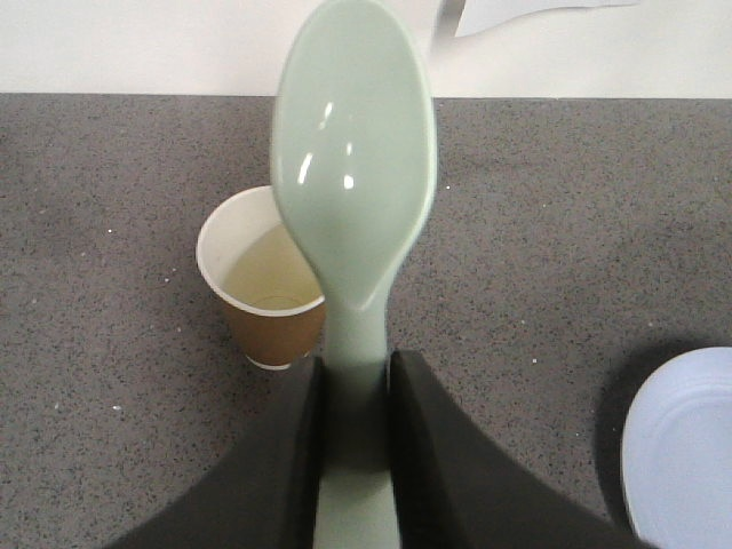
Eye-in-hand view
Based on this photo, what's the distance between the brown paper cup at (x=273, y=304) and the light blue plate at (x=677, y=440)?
Going straight from the brown paper cup at (x=273, y=304) to the light blue plate at (x=677, y=440) covers 12.2 in.
